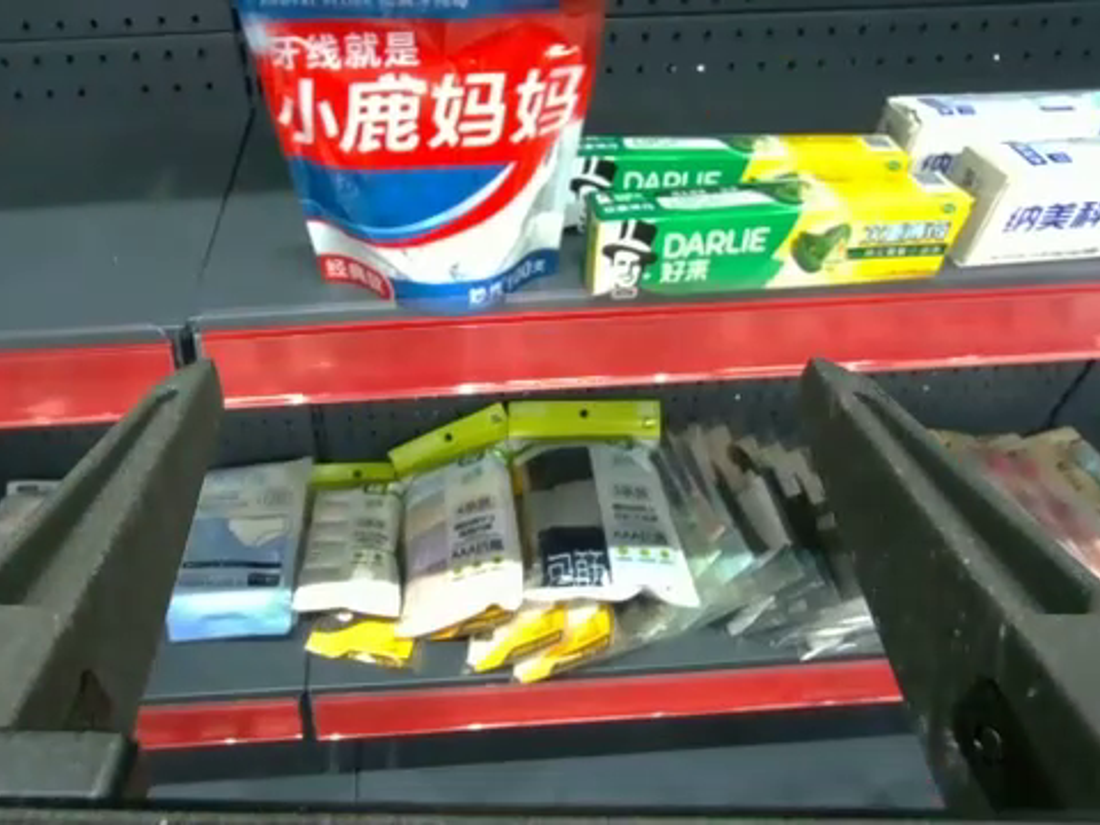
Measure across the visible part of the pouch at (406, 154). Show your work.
Real size ≈ 13.2 cm
Edges: (285, 154), (576, 154)
Apparent size = 576 - 285 = 291 px
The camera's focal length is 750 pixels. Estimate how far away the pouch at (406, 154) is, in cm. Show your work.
Distance = focal length * real size / apparent size = 750 * 13.2 / 291 = 34.0 cm
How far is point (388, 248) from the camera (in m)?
0.351
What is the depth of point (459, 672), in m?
0.704
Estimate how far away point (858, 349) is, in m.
0.400
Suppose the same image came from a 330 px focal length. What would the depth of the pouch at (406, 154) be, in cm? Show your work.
Distance = focal length * real size / apparent size = 330 * 13.2 / 291 = 15.0 cm
